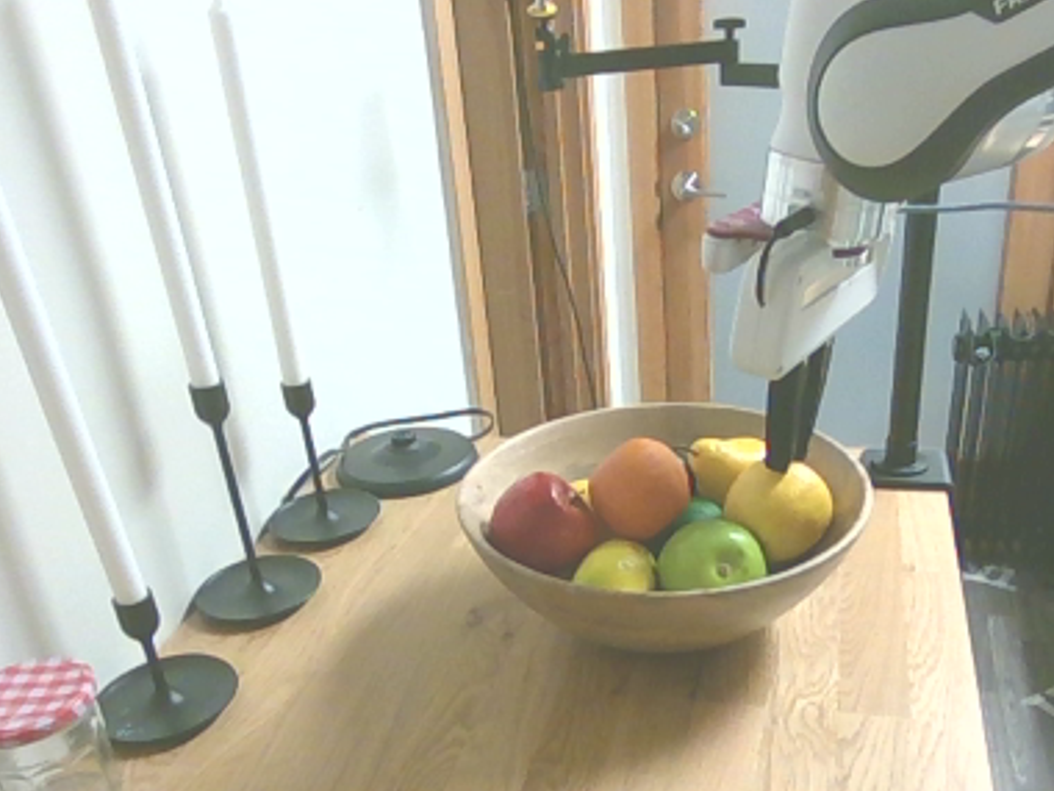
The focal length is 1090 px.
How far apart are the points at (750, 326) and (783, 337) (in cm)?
2.2
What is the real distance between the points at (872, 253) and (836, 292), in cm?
7.9
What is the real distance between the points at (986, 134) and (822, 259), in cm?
15.6
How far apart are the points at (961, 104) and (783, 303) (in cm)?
16.4
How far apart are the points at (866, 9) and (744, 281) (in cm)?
17.0
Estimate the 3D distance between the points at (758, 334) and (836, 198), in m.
0.096
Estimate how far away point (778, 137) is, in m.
0.680
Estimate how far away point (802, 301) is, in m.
0.681
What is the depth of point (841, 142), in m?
0.553
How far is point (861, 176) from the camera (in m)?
0.559
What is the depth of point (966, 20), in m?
0.503
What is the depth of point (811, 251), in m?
0.666
